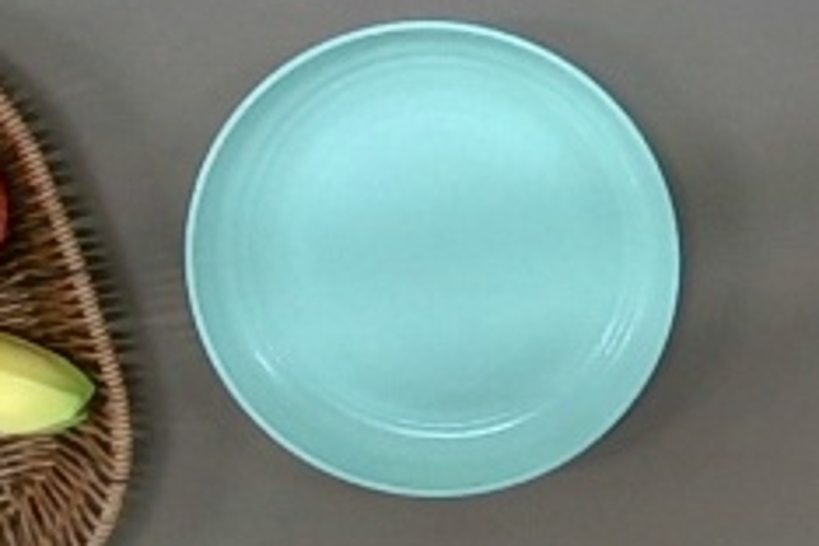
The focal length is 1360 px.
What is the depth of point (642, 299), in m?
0.555
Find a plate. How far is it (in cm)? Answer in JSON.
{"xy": [432, 253], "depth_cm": 56.3}
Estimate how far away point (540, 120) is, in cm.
55.0
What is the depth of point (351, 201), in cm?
55.8
